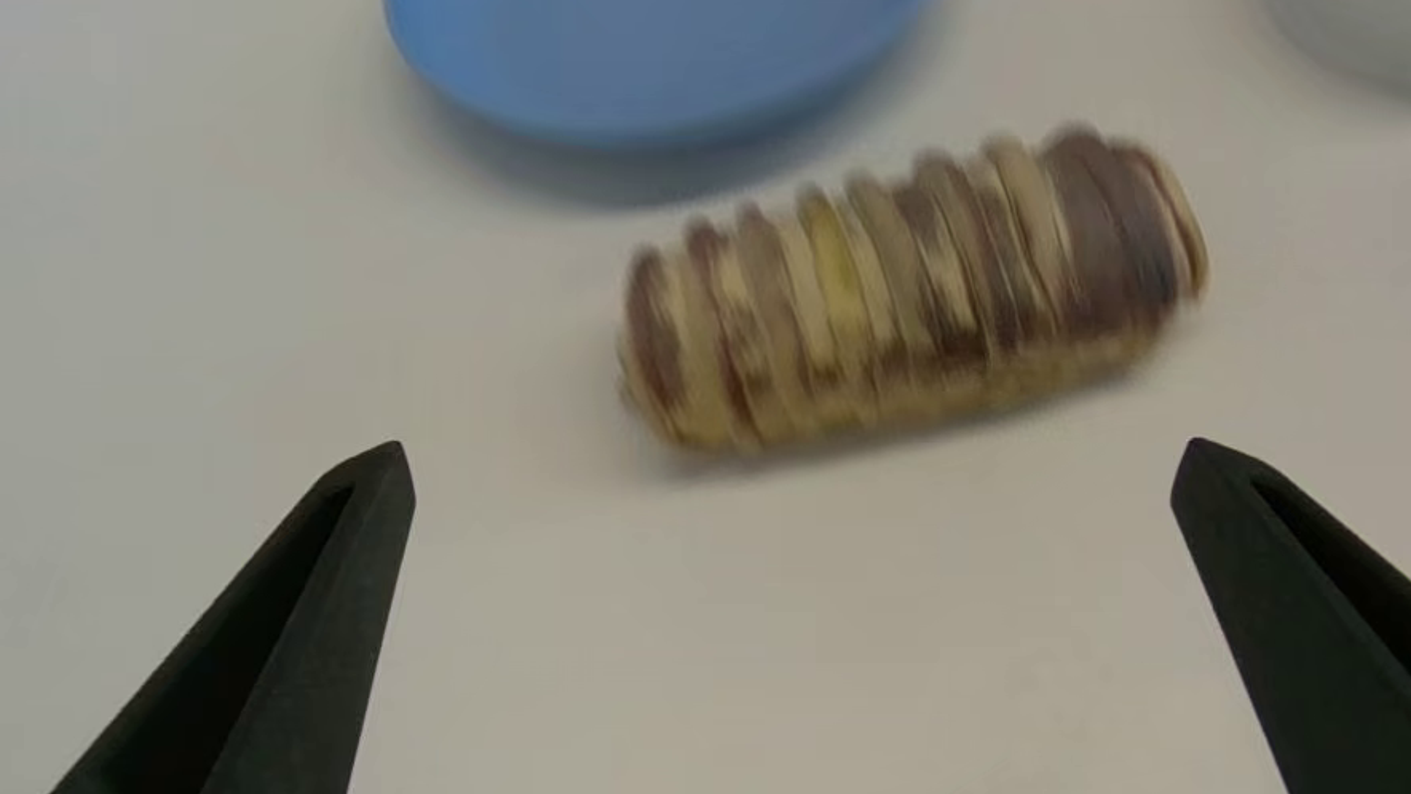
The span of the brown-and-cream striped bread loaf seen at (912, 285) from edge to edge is 0.066 metres.
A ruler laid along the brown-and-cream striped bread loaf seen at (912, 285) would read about 0.148 metres.
